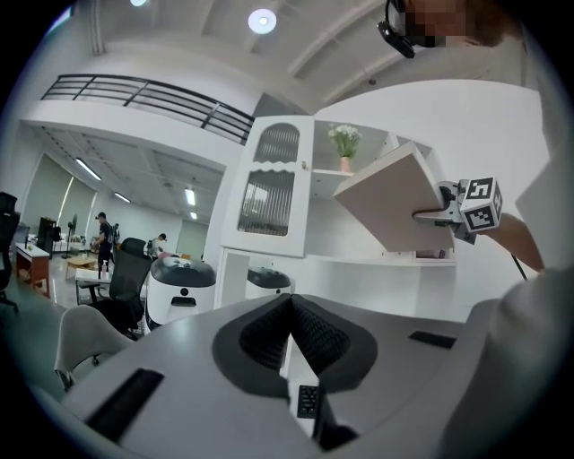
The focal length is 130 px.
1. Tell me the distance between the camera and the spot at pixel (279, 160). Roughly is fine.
About 499 millimeters
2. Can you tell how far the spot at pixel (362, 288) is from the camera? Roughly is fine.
About 802 millimeters
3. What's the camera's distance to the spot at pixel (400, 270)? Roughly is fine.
About 672 millimeters
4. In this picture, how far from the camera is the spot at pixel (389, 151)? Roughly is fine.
About 525 millimeters
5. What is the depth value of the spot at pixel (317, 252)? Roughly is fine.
About 657 millimeters
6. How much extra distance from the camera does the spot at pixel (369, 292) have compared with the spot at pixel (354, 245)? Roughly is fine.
About 124 millimeters
